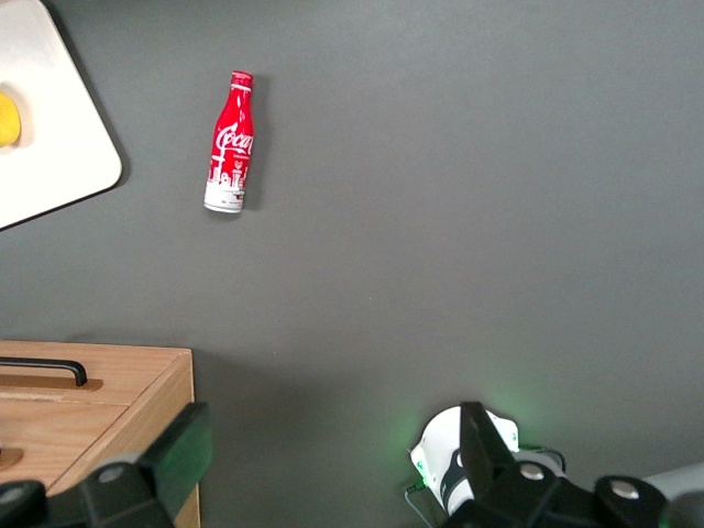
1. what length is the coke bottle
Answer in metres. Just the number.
0.184
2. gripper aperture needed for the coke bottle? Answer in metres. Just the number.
0.048
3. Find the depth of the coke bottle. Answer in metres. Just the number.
0.562
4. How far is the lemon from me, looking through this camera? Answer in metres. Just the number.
0.562
